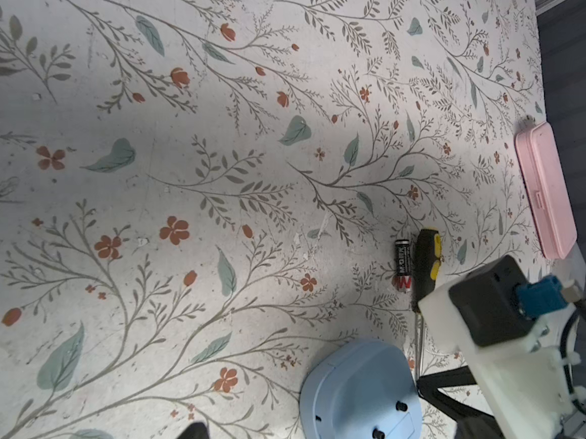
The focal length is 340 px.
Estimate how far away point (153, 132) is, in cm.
20.3
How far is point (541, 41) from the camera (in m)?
0.66
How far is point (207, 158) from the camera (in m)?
0.22
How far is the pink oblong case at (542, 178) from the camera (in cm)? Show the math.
Physical size ≈ 19.4 cm
Opposite edges: (531, 128), (562, 258)
Size in pixels = sqrt((562 - 531)^2 + (258 - 128)^2) = 134 px
Distance = focal length * physical size / size in pixels = 340 * 19.4 / 134 = 49.2 cm
